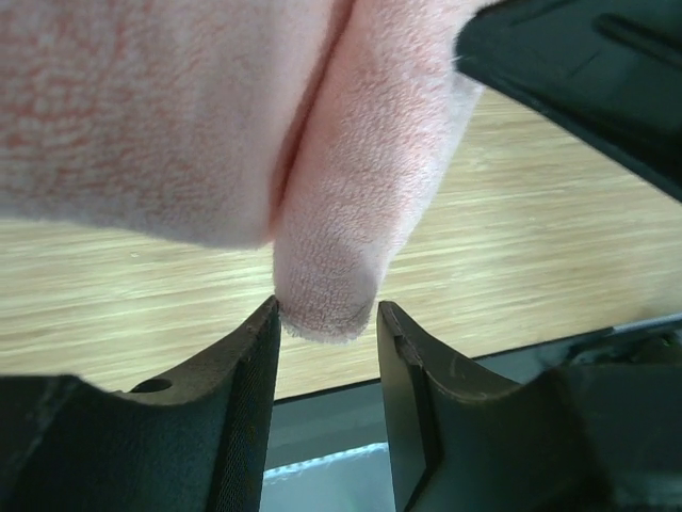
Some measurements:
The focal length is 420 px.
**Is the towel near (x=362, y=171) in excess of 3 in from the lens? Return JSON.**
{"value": true}

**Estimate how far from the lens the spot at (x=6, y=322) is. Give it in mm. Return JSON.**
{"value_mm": 197}

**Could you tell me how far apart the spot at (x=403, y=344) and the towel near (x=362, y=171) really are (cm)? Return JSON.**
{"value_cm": 5.6}

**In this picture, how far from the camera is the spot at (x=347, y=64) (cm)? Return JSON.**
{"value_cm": 12.4}

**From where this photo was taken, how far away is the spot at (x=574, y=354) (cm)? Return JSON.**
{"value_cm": 38.9}

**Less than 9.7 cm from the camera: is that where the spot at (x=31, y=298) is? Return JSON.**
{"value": false}

